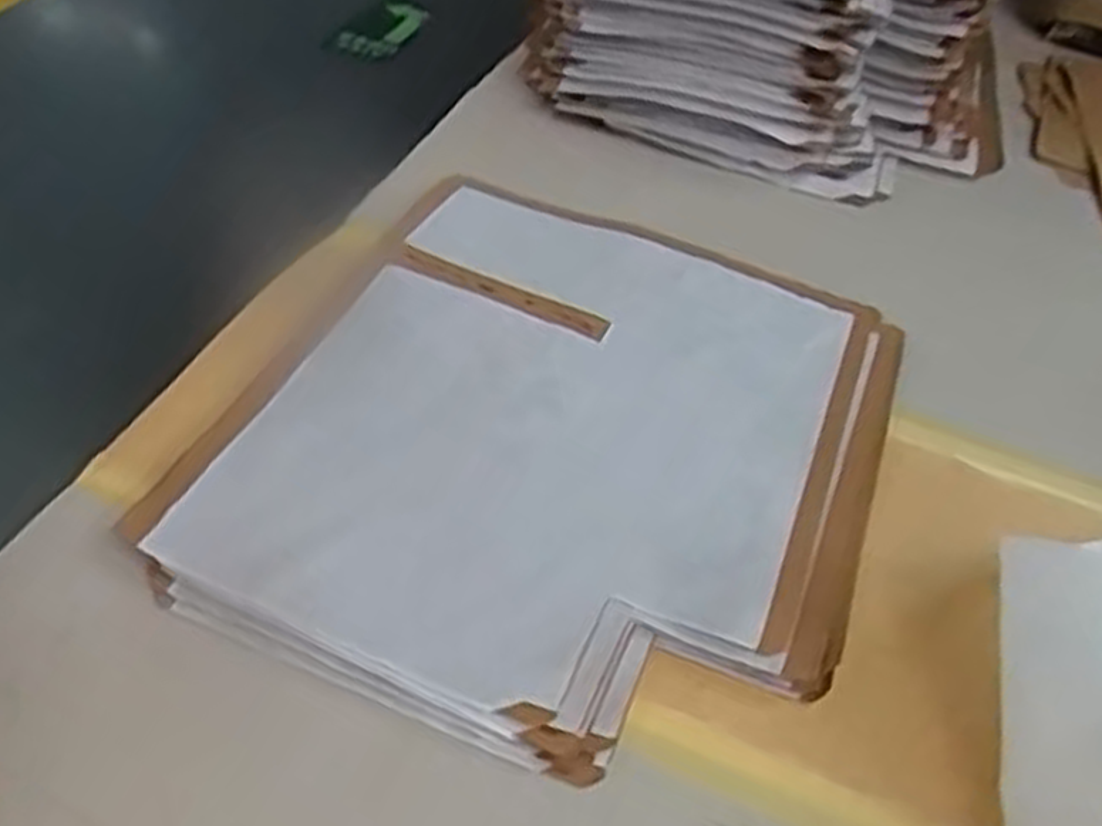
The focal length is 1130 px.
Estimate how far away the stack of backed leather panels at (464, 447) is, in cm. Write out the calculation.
Edge pixels: (187, 451), (833, 678)
Physical span ≈ 24.1 cm
Span in the image = √((833 − 187)² + (678 − 451)²) = 685 px
Depth = focal length × physical span / span in the image = 1130 × 24.1 / 685 = 39.8 cm
